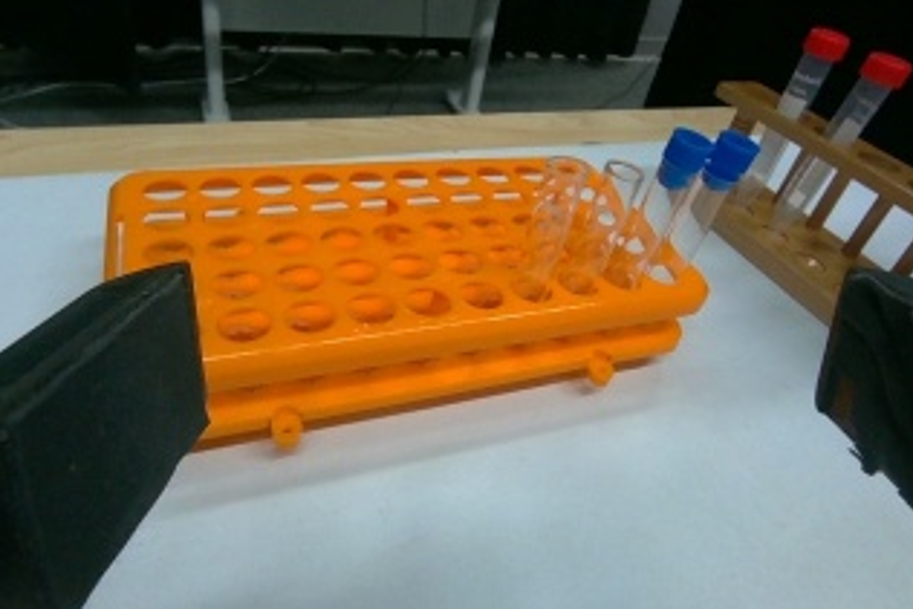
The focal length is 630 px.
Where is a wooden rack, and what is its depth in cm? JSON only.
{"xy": [804, 255], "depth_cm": 38.5}
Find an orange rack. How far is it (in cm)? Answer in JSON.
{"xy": [368, 321], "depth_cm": 23.1}
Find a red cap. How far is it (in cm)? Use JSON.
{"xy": [827, 41], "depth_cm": 34.6}
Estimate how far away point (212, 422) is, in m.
0.216
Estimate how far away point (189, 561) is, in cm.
19.7
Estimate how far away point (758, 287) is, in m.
0.375
